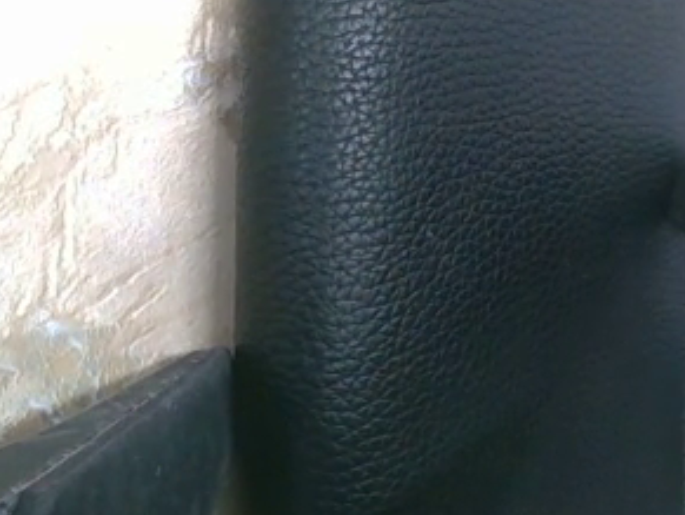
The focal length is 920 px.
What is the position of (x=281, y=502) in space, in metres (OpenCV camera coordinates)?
(-0.009, 0.038, 0.148)

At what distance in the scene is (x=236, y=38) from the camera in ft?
0.514

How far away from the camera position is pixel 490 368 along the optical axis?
160mm

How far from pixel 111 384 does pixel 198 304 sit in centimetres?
1.8

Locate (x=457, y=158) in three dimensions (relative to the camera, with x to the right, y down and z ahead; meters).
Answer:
(0.020, -0.017, 0.154)

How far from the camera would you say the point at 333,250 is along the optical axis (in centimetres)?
14.5

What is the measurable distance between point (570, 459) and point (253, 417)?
2.45 inches

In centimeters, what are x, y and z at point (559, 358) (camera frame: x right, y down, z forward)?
(4.1, 1.9, 16.9)

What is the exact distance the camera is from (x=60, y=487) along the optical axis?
10.0cm

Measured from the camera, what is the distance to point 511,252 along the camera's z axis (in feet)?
0.529

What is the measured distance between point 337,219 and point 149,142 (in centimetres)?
3.2

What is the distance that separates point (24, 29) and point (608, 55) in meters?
0.101

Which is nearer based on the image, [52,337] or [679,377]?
[52,337]

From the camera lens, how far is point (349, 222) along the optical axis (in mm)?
145

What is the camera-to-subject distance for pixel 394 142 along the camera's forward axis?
0.148 meters

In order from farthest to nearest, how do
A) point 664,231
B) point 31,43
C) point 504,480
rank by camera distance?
point 664,231, point 504,480, point 31,43

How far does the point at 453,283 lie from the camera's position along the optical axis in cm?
15.5

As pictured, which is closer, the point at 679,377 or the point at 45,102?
the point at 45,102

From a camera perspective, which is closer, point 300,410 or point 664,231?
point 300,410

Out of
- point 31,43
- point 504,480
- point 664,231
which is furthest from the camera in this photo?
point 664,231

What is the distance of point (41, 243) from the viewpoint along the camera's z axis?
0.464ft

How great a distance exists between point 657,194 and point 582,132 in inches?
1.03
